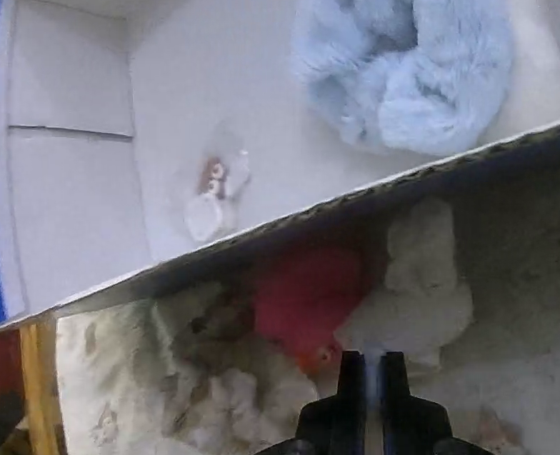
Q: Depth order question: does pixel (46, 296) come after pixel (546, 300) going away from the camera? True or false?
A: True
Q: Determine whether pixel (100, 136) is positioned farther from the camera than pixel (378, 38). True or false?
A: True
Q: Work out how far pixel (14, 301) is from the camera's viewpoint.
A: 20.2 centimetres
Q: Where along the depth axis is pixel (335, 81), counting from the camera?
A: 15.6 centimetres
Q: pixel (41, 40) further than 15 centimetres from cam
True or false?
A: True
